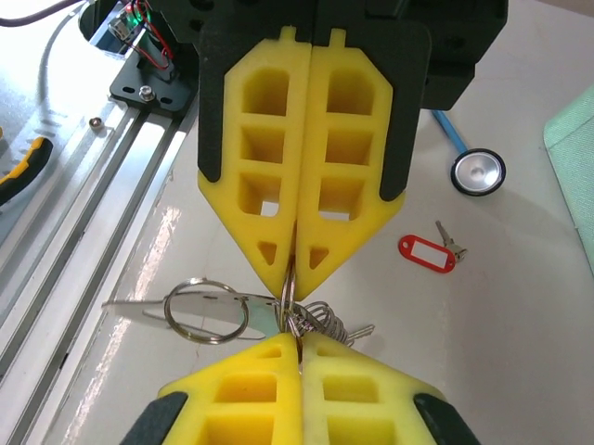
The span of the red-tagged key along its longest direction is 5 cm.
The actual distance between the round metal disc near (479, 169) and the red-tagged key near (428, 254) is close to 10 cm.
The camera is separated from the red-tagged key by 30 cm.
